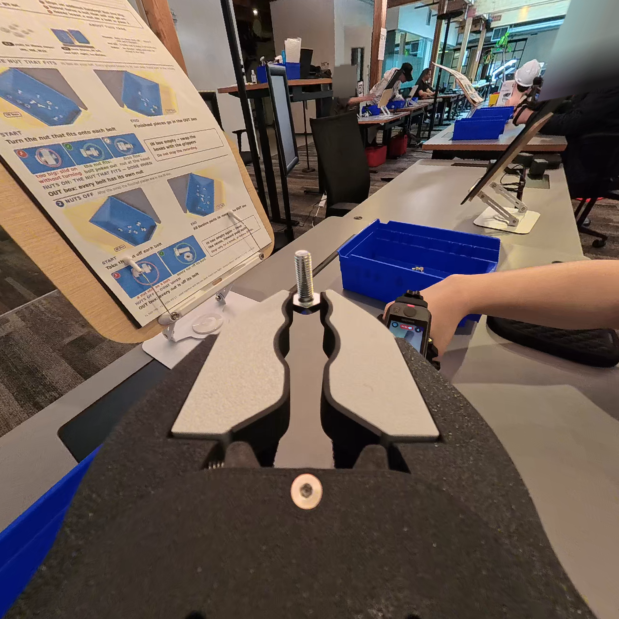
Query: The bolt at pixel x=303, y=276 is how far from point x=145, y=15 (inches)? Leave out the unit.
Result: 131.7
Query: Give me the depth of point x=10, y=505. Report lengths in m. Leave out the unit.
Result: 0.321
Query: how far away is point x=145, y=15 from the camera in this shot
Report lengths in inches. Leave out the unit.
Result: 82.6
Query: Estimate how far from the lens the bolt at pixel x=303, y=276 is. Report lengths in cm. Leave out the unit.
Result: 12.1
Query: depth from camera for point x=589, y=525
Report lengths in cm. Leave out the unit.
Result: 27.1
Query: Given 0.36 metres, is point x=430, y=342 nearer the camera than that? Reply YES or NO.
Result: YES
